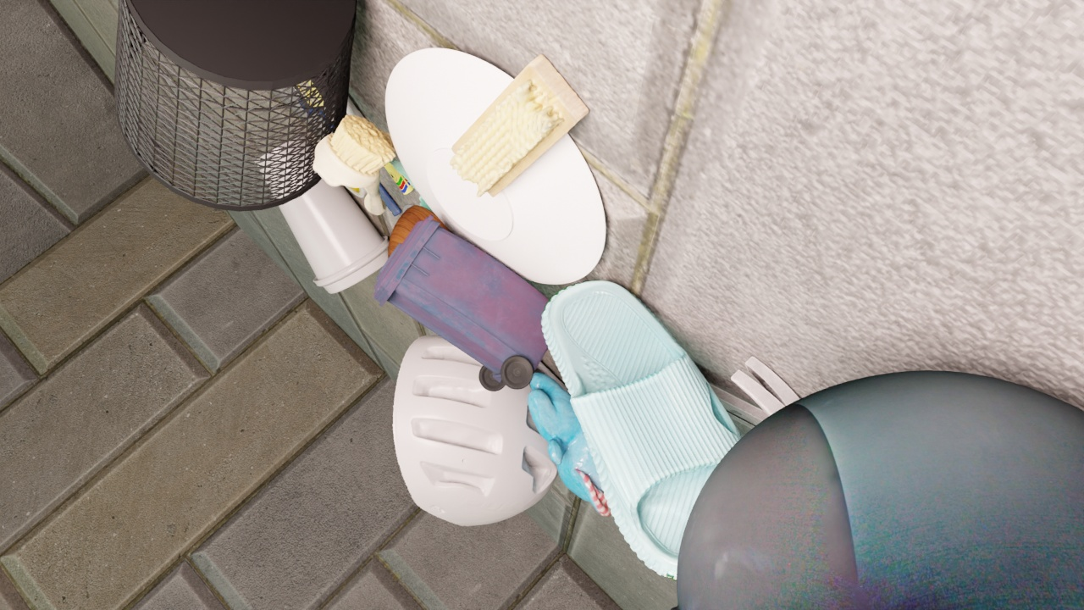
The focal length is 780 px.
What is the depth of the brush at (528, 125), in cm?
53.9
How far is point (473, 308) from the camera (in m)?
1.00
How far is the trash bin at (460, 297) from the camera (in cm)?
71.2
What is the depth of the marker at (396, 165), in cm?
89.0
